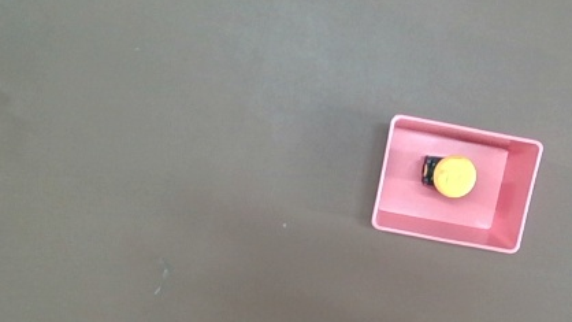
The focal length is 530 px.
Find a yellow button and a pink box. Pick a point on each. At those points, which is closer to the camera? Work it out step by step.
Yellow button: at (455, 178), depth ~ 47.7 cm
Pink box: at (487, 219), depth ~ 57.4 cm
Compare the depths: 47.7 < 57.4
Closer: yellow button
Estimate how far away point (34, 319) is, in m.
0.593
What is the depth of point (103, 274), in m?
0.585
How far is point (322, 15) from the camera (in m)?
0.542
